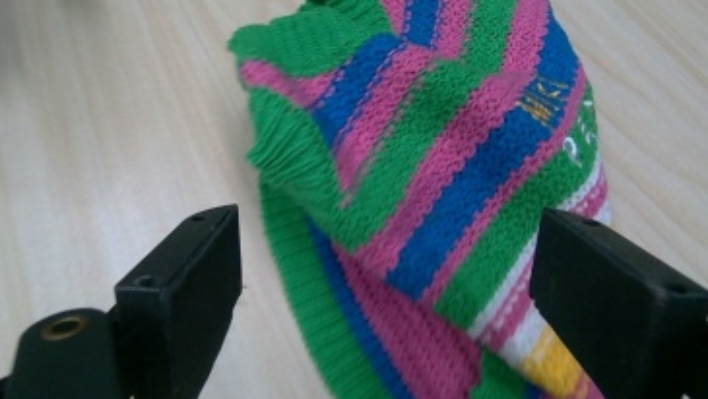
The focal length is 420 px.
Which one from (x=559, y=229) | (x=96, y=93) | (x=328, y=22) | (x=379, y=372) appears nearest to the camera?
(x=559, y=229)

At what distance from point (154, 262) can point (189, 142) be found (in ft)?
0.427

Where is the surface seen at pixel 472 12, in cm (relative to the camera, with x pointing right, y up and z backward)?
(5.2, 8.3, -18.7)

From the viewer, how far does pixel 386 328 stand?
15.4cm

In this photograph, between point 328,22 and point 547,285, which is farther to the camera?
point 328,22

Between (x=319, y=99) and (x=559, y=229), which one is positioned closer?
(x=559, y=229)

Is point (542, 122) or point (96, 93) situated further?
point (96, 93)

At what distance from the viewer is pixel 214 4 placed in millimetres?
218

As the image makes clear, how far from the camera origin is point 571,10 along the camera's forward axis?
8.22 inches

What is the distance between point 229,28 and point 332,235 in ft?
0.417

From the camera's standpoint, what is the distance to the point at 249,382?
5.90 inches

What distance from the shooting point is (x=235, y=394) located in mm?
149

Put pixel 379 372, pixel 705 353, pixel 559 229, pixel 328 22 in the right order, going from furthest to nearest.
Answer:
pixel 328 22, pixel 379 372, pixel 559 229, pixel 705 353

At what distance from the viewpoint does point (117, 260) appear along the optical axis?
0.552 ft

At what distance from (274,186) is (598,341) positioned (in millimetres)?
118

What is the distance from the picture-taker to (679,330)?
6.4 centimetres

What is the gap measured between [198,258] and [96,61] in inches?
7.35

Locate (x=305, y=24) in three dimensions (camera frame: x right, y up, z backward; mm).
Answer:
(-21, 75, -180)

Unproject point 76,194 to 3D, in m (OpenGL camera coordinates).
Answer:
(-0.121, 0.002, -0.180)

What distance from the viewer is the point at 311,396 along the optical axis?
148 millimetres

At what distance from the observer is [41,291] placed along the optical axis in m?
0.164

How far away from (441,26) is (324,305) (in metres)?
0.129

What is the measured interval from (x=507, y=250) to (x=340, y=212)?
60 mm
